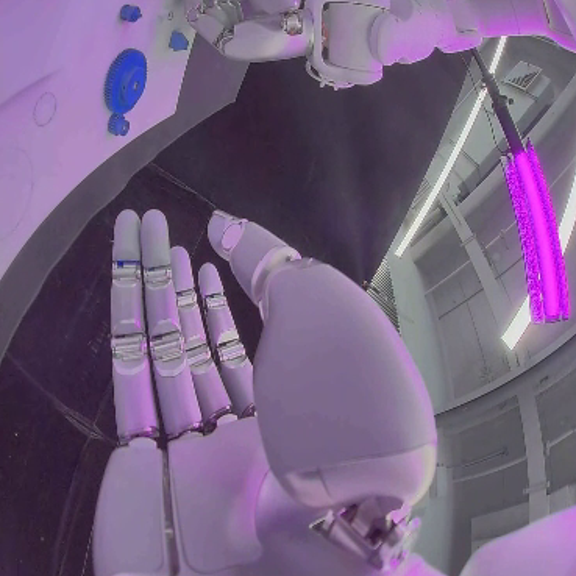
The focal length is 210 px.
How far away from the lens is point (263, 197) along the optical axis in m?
0.996

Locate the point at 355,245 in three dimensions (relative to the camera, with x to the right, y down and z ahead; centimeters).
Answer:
(41.3, -20.7, 124.8)

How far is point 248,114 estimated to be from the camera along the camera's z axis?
0.797 m

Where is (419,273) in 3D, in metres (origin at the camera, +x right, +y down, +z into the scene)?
(1.701, -0.147, 2.437)

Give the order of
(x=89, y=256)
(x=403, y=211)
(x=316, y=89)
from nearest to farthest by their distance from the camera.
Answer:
(x=89, y=256) → (x=316, y=89) → (x=403, y=211)

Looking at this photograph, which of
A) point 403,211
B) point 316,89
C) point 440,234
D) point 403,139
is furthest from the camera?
point 440,234

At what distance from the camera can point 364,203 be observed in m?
1.127

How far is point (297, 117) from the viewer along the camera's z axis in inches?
33.59

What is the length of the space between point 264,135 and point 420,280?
242.7 centimetres

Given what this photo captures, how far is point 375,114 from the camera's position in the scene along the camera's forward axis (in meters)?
0.901

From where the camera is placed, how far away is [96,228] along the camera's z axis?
56.0 centimetres

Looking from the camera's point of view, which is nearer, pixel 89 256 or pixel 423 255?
pixel 89 256

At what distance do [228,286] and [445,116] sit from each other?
4.935 feet

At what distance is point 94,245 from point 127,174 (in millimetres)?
540

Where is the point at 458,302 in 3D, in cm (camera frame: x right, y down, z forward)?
(210.8, 13.4, 212.4)

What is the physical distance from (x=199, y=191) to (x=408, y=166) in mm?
1165

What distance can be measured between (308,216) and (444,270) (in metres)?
2.184

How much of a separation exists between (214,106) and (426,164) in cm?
123.0

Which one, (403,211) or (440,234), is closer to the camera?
(403,211)

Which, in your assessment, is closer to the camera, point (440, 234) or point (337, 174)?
point (337, 174)

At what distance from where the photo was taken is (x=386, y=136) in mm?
963

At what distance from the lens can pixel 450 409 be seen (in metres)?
1.435

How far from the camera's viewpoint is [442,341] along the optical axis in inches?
87.10
